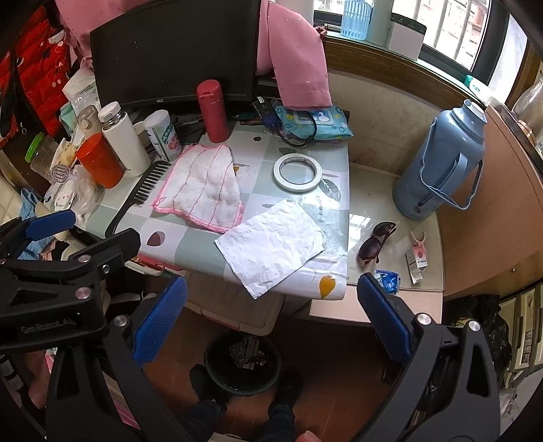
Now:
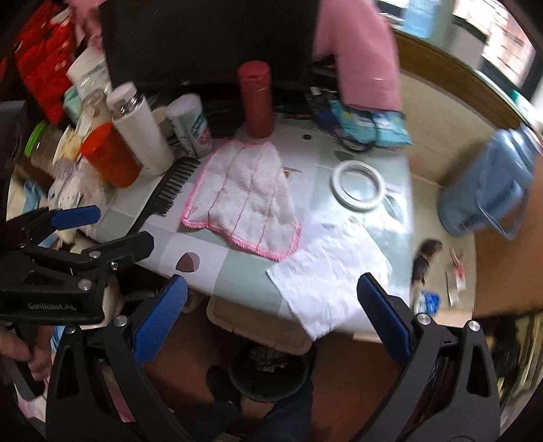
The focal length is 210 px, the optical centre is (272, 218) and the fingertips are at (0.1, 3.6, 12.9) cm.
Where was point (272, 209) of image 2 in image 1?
[221, 194]
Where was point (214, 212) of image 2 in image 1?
[177, 199]
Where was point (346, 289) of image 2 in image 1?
[281, 255]
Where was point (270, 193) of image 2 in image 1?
[220, 183]
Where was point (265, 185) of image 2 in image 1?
[217, 177]
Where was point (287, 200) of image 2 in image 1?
[233, 187]
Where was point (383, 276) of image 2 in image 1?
[317, 245]
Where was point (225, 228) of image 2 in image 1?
[185, 210]
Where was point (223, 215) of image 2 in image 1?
[184, 201]
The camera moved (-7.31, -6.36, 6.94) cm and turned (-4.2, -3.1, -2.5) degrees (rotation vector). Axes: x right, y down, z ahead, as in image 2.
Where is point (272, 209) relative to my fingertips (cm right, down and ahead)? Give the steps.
Same point in image 1: (221, 194)
Lens distortion: small
With the camera's turn undone = (221, 194) rotated by (4.2, 3.1, 2.5) degrees = (234, 177)
Parallax in x = 234 − 272 = -38 px
Pixels from centre = 234 − 272 = -38 px
Depth = (focal length × move right − pixels from centre × move ahead) ÷ parallax = (210 × (-7.31) − (-38) × 6.94) ÷ (-38) = (-1535.1 − (-263.72)) ÷ (-38) = -1271.38 ÷ (-38) = 33.5 cm
Right of the camera = (x − centre x) × depth ÷ focal length = (272 − 272) × 33.5 ÷ 210 = 0.0 cm
Down from the camera = (y − centre y) × depth ÷ focal length = (209 − 218) × 33.5 ÷ 210 = -1.4 cm
From the fingertips = (right, down, depth) − fingertips = (0.0, -1.4, 33.5) − (0.1, 3.6, 12.9) = (-0.1, -5.0, 20.6) cm
Is that point where the fingertips would close? no
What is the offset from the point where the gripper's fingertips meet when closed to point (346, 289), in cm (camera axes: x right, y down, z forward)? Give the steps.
Same point in image 1: (281, 255)
Lens distortion: too large to triangulate
Depth ≈ 27.0 cm
Right of the camera ≈ 10.4 cm
Down from the camera ≈ 10.0 cm
From the fingertips = (right, down, depth) − fingertips = (10.4, 10.0, 27.0) − (0.1, 3.6, 12.9) = (10.3, 6.4, 14.1) cm
Is that point where the fingertips would close? no
